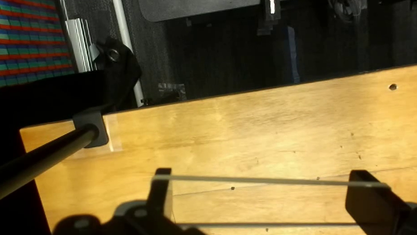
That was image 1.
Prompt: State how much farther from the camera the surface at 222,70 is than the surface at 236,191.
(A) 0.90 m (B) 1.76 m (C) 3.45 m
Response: A

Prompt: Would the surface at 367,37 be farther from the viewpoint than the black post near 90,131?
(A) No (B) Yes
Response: B

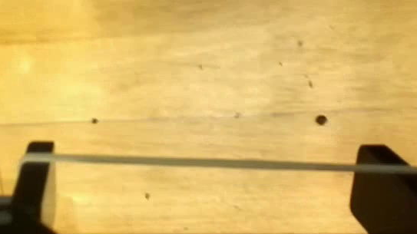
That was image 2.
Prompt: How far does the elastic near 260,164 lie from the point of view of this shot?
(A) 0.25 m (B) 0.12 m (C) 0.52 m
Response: C

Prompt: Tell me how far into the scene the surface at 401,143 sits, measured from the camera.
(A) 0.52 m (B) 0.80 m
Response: A

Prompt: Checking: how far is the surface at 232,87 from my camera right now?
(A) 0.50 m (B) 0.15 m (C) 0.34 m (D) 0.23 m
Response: A

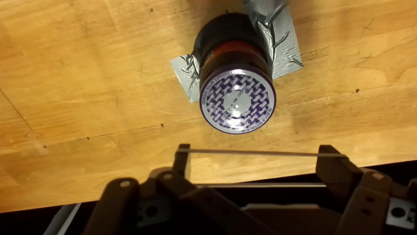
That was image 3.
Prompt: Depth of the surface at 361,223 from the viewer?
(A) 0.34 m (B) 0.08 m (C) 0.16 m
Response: B

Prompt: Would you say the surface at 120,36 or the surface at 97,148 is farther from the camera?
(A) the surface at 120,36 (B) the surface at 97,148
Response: B

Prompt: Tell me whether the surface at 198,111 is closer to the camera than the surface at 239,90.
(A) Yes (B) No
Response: B

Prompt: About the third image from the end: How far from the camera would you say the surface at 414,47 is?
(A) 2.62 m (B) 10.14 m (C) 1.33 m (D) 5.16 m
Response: C

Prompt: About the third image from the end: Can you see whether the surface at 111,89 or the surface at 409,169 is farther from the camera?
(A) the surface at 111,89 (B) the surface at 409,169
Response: A

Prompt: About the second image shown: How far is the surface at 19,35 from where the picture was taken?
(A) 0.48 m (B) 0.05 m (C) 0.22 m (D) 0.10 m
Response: A

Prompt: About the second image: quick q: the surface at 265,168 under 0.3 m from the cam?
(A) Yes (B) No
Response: B

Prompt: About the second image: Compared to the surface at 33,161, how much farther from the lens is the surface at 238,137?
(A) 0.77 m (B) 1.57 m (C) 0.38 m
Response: C

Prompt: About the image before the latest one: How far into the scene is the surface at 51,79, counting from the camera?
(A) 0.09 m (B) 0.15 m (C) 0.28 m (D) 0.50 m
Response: D

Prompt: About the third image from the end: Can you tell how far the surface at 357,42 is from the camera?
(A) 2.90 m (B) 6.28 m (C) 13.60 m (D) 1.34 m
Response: D

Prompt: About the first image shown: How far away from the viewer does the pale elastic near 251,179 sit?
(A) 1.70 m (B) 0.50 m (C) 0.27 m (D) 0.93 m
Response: B

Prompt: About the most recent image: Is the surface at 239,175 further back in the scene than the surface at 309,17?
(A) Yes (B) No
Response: A

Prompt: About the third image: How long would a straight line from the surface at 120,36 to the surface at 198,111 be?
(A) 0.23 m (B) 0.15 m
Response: B

